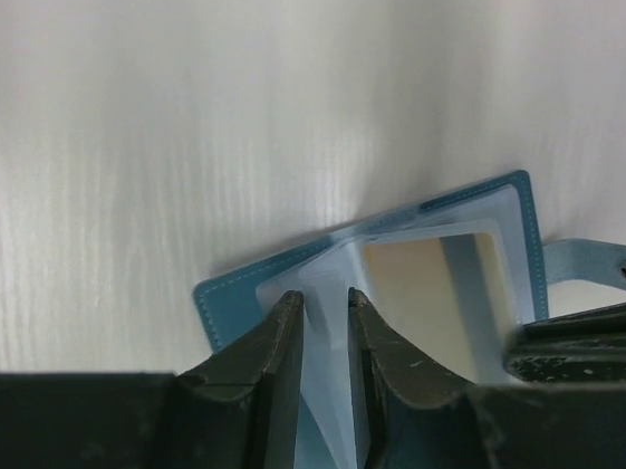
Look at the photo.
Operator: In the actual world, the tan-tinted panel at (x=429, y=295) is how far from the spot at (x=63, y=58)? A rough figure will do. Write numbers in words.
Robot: fifteen centimetres
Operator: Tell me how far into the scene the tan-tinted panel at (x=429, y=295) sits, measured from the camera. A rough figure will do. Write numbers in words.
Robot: seventeen centimetres
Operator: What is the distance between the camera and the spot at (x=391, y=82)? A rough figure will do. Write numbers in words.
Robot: eighteen centimetres
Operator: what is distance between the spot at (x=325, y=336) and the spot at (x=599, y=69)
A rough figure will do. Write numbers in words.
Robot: eighteen centimetres
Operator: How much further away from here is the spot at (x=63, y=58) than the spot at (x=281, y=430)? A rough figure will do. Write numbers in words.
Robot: seven centimetres
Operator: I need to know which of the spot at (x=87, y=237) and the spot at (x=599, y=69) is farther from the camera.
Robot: the spot at (x=599, y=69)
